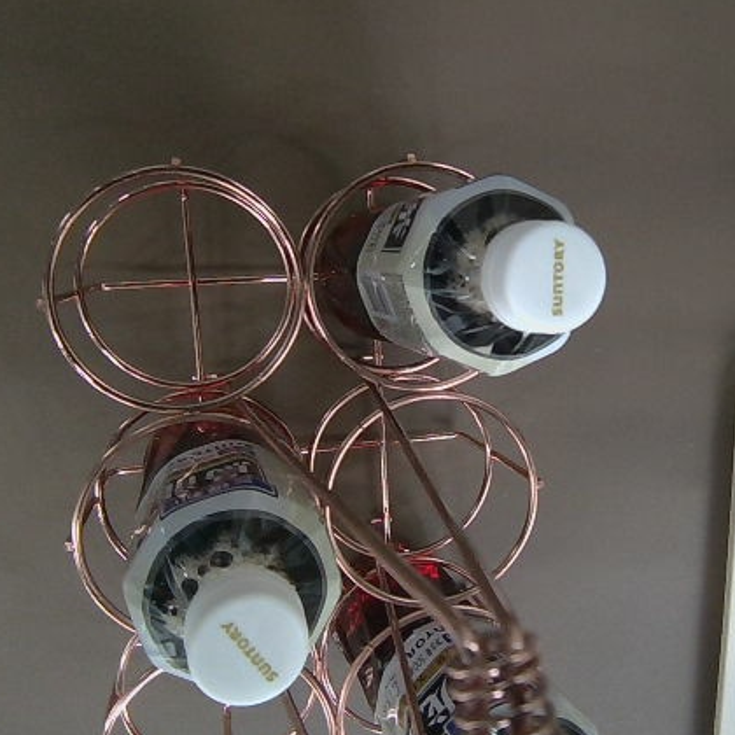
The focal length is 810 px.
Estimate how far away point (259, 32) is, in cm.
40.9
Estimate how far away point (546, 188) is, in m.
0.44
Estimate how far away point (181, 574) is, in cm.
23.3
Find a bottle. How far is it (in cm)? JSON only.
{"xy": [480, 273], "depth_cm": 23.7}
